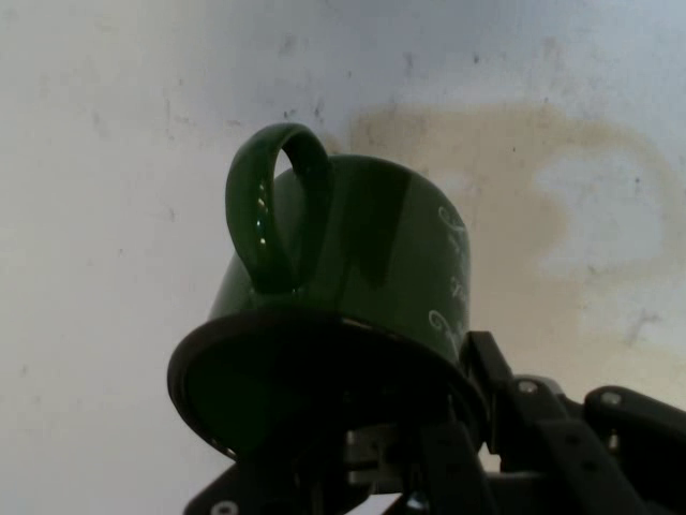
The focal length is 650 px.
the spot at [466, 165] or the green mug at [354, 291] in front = green mug at [354, 291]
